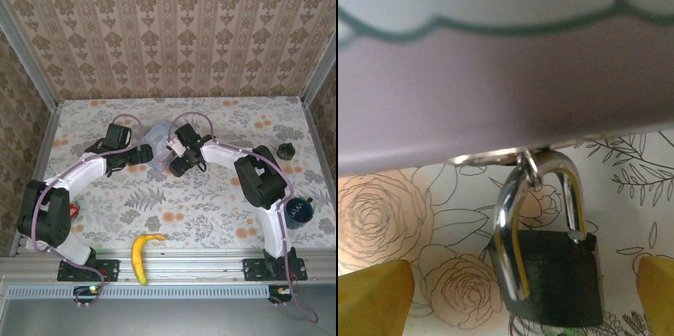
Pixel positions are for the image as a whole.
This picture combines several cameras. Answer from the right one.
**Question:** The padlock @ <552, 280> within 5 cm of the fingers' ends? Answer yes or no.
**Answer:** Yes.

